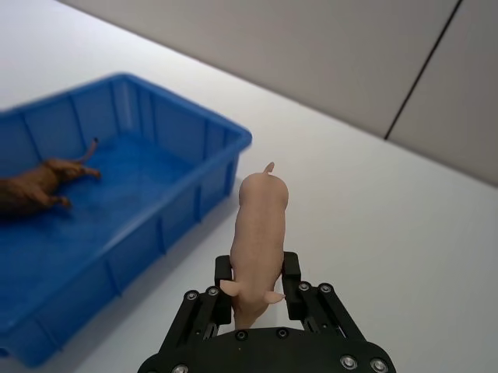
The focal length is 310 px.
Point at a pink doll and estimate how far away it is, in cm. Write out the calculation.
Position in the image: (258, 225)
Opposite edges: (232, 244), (283, 247)
Size in the image = √((283 - 232)² + (247 - 244)²) = 51 px
Actual size ≈ 2.8 cm
Distance = focal length × actual size / size in the image = 310 × 2.8 / 51 = 17.0 cm
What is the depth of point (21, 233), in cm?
25.0
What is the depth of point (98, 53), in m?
0.523
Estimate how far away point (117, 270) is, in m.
0.209
